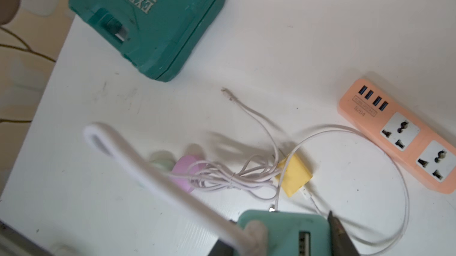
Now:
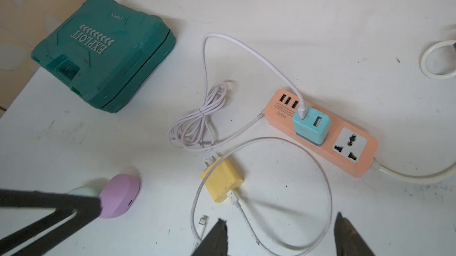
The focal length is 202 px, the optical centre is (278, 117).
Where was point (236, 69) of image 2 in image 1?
[302, 43]
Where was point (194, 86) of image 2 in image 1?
[252, 60]
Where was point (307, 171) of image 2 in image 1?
[383, 178]
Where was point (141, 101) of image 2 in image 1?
[193, 71]
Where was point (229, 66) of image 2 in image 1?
[292, 38]
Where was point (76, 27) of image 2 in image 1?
out of view
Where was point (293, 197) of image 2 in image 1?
[365, 202]
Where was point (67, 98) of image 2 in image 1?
[114, 56]
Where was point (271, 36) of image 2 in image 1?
[347, 1]
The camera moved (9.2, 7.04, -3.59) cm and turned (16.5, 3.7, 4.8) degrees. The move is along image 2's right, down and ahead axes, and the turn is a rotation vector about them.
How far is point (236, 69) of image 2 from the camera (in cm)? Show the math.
Same point in image 1: (302, 43)
Lens distortion: small
Corrected for the turn = (302, 43) rotated by (-16.5, -3.7, -4.8) degrees = (284, 103)
Shift in x = 284 - 236 = 48 px
Pixels from centre = 284 - 278 = 6 px
Depth = (focal length * move right - pixels from centre * move ahead) / shift = (202 * 9.2 - 6 * (-3.59)) / 48 = (1858.4 - (-21.54)) / 48 = 1879.94 / 48 = 39.2 cm
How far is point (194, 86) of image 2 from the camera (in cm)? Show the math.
Same point in image 1: (252, 60)
Lens distortion: small
Corrected for the turn = (252, 60) rotated by (-16.5, -3.7, -4.8) degrees = (238, 122)
Shift in x = 238 - 194 = 44 px
Pixels from centre = 238 - 278 = -40 px
Depth = (focal length * move right - pixels from centre * move ahead) / shift = (202 * 9.2 - (-40) * (-3.59)) / 44 = (1858.4 - 143.6) / 44 = 1714.8 / 44 = 39.0 cm
